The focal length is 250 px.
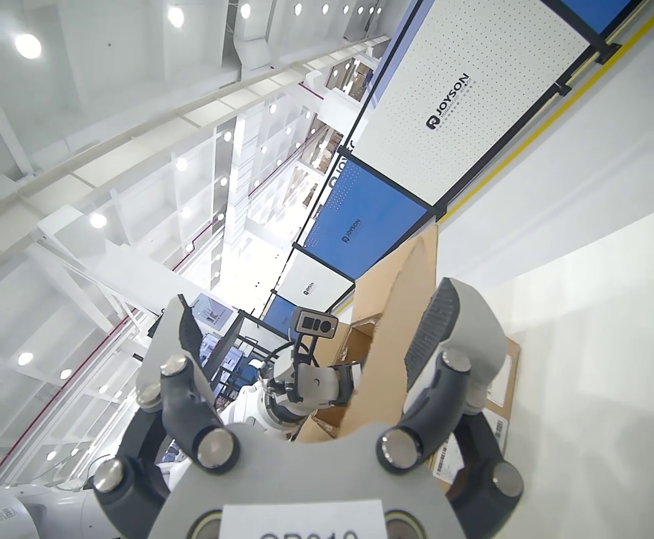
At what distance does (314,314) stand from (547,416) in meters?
0.314

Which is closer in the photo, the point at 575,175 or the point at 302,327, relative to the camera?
the point at 302,327

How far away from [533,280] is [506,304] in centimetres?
5.8

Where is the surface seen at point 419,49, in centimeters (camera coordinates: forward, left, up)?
(146.6, -63.7, 135.9)

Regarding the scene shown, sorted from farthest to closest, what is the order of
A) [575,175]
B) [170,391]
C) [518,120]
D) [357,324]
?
[518,120]
[575,175]
[357,324]
[170,391]

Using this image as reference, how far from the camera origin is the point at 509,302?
1.354 ft

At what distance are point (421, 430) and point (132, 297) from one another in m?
4.231

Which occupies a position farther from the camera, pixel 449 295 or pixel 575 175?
pixel 575 175

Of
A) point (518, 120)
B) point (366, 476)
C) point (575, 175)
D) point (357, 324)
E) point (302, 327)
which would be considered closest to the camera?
point (366, 476)

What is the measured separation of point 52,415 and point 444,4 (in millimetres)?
7316

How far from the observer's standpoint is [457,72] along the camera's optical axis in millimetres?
1489

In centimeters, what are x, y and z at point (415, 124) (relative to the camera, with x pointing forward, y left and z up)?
(168.2, -67.5, 97.8)

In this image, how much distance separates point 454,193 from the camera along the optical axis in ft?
6.221

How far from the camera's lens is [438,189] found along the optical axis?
1.898 metres

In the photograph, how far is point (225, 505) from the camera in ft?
0.152

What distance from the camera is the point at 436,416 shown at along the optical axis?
62mm

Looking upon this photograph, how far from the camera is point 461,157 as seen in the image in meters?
1.745

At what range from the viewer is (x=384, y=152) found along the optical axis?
1.833m

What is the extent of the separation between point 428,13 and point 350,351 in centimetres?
197.2

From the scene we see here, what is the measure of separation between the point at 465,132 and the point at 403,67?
0.606 m

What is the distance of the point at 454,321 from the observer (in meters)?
0.076

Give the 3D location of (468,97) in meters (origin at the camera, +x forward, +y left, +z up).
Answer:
(1.542, -0.985, 1.101)

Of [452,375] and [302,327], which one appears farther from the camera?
[302,327]
